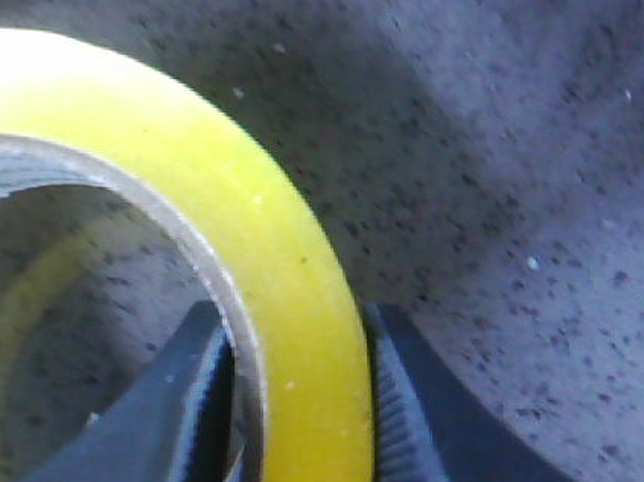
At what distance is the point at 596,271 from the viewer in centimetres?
17.9

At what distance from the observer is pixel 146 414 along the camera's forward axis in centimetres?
8.0

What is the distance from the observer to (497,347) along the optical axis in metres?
0.18

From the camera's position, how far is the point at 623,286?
178 mm

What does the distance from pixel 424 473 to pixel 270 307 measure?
0.099 ft

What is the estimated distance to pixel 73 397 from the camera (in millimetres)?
180

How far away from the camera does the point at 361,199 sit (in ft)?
0.61

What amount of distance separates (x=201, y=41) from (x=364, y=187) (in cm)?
5.9

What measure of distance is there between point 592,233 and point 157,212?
11.7cm

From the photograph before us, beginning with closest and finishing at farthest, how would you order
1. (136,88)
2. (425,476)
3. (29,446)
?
(425,476)
(136,88)
(29,446)

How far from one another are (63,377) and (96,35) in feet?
0.29

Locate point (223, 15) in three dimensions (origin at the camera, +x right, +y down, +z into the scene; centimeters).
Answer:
(-2.7, -6.0, 19.6)

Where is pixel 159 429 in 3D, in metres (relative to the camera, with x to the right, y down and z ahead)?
(-0.016, 0.019, 0.076)

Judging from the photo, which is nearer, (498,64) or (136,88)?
(136,88)

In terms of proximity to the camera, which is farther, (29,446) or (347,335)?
(29,446)

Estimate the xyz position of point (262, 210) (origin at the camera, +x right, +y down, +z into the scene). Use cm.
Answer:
(-0.8, -0.4, 10.0)

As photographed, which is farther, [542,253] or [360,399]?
[542,253]

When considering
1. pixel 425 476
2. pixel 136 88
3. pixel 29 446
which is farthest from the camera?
pixel 29 446

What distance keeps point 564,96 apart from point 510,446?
0.13 meters

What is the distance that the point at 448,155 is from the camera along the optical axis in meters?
0.19

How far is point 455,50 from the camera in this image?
19.1 centimetres

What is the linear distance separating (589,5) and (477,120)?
0.04m

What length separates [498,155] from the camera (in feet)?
0.61
